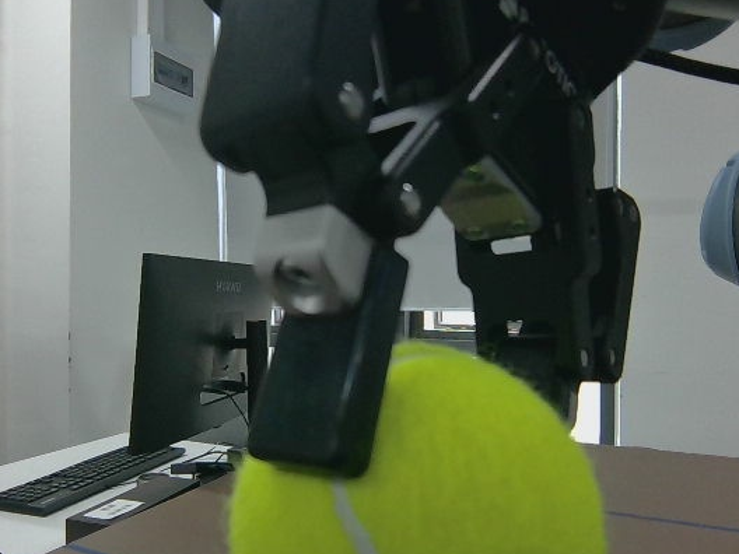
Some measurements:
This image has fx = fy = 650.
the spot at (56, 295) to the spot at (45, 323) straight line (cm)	11
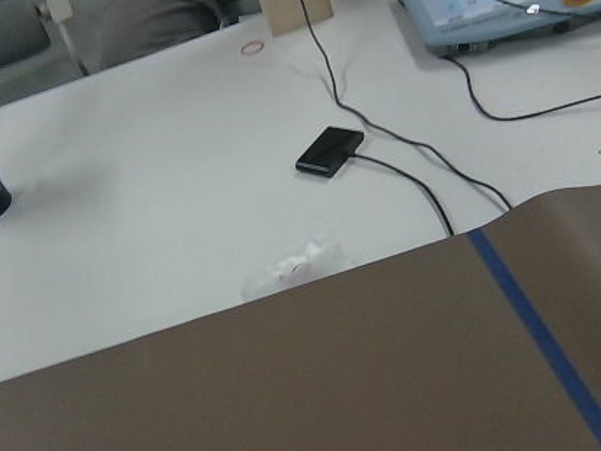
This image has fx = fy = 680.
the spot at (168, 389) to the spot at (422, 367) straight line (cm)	17
